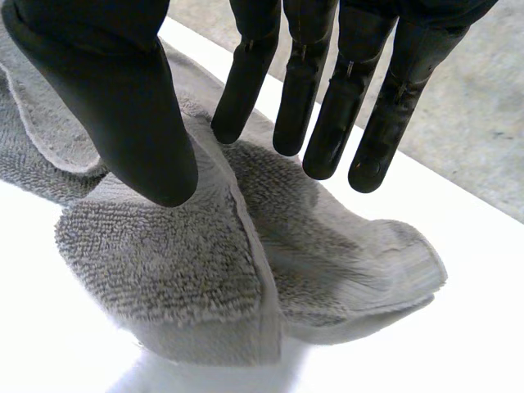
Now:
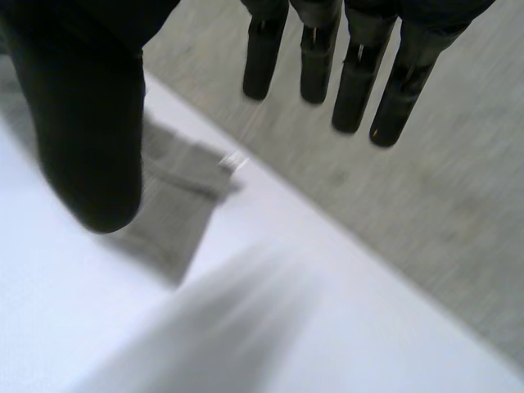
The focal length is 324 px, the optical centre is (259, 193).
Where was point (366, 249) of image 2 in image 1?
[413, 159]
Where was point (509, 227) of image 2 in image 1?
out of view
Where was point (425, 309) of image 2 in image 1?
[474, 205]
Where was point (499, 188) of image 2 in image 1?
out of view
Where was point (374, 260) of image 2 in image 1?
[422, 168]
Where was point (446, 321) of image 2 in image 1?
[495, 214]
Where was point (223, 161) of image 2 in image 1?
hidden
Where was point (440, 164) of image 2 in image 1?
[484, 64]
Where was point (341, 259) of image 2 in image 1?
[393, 168]
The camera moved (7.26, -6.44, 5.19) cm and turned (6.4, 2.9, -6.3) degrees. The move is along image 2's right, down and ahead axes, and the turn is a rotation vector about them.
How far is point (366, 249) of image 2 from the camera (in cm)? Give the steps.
Same point in image 1: (413, 159)
Lens distortion: small
With the camera's turn undone = (413, 159) rotated by (-6.4, -2.9, 6.3) degrees = (394, 211)
Parallax in y = 211 - 249 = -38 px
Pixels from centre = 211 - 193 = 18 px
Depth = (focal length × move down - pixels from centre × move ahead) / parallax = (324 × (-6.44) - 18 × 5.19) / (-38) = (-2086.56 - 93.42) / (-38) = -2179.98 / (-38) = 57.4 cm
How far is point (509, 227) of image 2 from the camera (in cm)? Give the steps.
Same point in image 1: out of view, so can't triangulate
Depth by eye ≈ 46.9 cm
